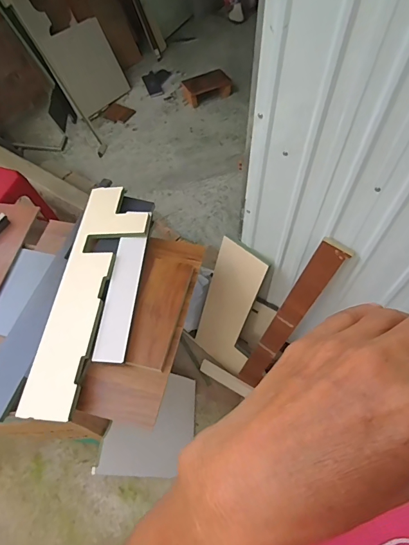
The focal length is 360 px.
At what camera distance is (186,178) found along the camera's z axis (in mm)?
2188

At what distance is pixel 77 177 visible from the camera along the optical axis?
2044 mm

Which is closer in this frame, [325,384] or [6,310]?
[325,384]

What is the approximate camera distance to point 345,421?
0.409 feet

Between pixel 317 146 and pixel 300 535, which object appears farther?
pixel 317 146

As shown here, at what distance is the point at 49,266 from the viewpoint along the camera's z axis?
0.932m

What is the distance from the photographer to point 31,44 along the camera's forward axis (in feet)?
6.851

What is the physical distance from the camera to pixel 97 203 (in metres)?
0.983

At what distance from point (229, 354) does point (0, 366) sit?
2.456 ft

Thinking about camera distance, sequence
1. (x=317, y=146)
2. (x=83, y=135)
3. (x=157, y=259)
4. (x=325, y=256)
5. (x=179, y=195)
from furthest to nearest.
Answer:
1. (x=83, y=135)
2. (x=179, y=195)
3. (x=157, y=259)
4. (x=325, y=256)
5. (x=317, y=146)

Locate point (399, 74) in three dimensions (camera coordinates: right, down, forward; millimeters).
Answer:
(268, -272, 501)

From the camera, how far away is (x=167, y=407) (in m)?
1.199

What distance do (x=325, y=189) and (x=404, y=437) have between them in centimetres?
67.7

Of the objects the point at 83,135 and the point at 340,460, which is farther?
the point at 83,135

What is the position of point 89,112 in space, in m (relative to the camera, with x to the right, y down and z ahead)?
(-0.820, -1.135, 2.583)

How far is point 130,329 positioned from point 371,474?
738 mm

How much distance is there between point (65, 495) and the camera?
121.7 centimetres

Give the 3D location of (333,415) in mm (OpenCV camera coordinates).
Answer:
(45, 50, 127)

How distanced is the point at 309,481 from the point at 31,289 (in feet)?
2.985

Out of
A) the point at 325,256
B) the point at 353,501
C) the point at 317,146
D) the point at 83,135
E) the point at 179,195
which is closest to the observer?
the point at 353,501

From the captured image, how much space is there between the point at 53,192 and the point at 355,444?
2007mm

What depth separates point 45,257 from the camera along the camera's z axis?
0.953 metres

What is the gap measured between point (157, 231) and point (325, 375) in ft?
5.763
